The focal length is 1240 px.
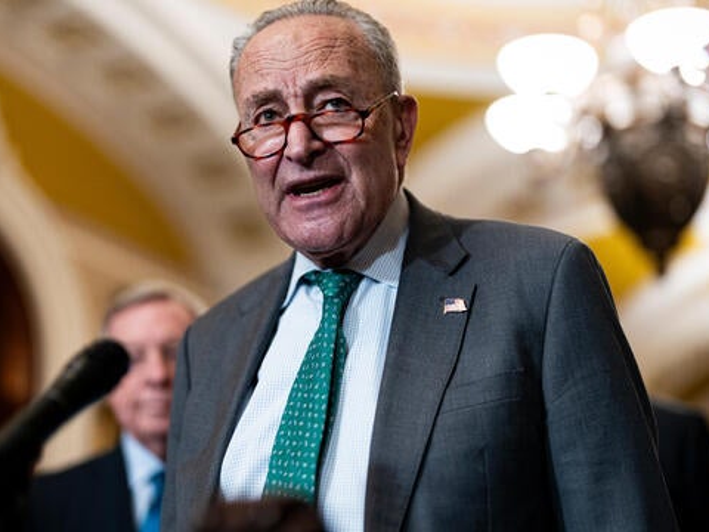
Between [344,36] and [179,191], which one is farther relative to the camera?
[179,191]

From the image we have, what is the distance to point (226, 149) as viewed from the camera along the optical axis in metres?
7.39

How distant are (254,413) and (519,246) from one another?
16.1 inches

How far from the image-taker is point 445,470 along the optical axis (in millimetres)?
1424

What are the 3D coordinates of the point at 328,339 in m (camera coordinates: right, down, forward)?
(-0.03, 0.09, 1.60)

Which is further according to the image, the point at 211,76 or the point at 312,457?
the point at 211,76

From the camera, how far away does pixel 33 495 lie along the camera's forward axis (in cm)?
296

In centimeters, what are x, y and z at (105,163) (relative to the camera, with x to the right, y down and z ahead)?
(-147, -61, 734)

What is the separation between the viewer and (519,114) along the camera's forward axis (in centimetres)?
592

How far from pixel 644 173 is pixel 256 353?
4265 millimetres

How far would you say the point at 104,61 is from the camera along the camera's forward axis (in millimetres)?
6812

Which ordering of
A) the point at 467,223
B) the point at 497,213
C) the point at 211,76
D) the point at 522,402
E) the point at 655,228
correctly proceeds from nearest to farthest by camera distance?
the point at 522,402
the point at 467,223
the point at 655,228
the point at 211,76
the point at 497,213

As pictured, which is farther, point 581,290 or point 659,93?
point 659,93

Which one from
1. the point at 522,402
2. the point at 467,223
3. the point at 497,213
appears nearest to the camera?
the point at 522,402

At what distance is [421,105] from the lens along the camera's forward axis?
814 centimetres

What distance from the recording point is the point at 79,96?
6.99 metres

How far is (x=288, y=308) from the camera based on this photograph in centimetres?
175

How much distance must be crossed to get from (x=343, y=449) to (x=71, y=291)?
549 cm

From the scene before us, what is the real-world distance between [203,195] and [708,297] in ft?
12.6

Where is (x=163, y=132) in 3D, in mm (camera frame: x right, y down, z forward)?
(-1152, -805, 7465)

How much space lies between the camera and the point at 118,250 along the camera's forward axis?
7.37 metres

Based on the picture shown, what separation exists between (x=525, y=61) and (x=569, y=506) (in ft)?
14.6

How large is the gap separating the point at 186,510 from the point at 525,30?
723 cm
